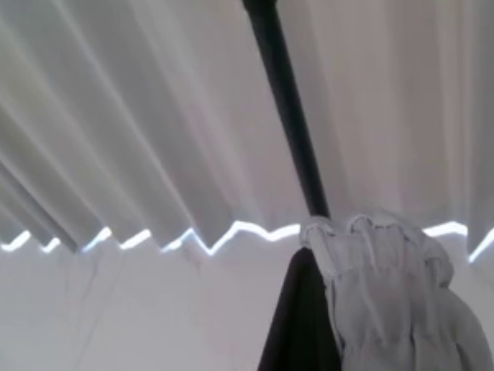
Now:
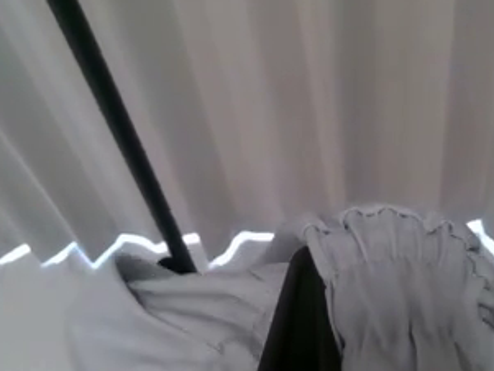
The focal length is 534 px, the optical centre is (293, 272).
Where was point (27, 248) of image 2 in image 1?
[148, 234]
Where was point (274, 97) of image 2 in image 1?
[404, 90]
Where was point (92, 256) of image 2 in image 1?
[209, 243]
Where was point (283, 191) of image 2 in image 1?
[402, 185]
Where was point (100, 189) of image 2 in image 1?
[220, 180]
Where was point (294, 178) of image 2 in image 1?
[416, 172]
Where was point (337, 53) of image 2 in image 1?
[476, 43]
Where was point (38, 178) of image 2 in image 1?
[163, 169]
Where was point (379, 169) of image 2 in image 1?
out of view
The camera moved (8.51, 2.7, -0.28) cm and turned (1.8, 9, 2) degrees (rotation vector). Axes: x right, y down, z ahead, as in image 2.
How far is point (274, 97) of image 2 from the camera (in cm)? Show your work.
Same point in image 1: (404, 90)
Lens distortion: small
Corrected for the turn = (404, 90) rotated by (-1.8, -9, -2) degrees = (312, 110)
Shift in x = 312 − 274 = 38 px
Pixels from centre = 312 − 293 = 19 px
Depth = (focal length × move right − pixels from centre × move ahead) / shift = (534 × 8.51 − 19 × (-0.28)) / 38 = (4544.34 − (-5.32)) / 38 = 4549.66 / 38 = 119.7 cm
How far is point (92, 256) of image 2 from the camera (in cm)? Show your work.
Same point in image 1: (209, 243)
Lens distortion: small
Corrected for the turn = (209, 243) rotated by (-1.8, -9, -2) degrees = (120, 264)
Shift in x = 120 − 92 = 28 px
Pixels from centre = 120 − 293 = -173 px
Depth = (focal length × move right − pixels from centre × move ahead) / shift = (534 × 8.51 − (-173) × (-0.28)) / 28 = (4544.34 − 48.44) / 28 = 4495.9 / 28 = 160.6 cm
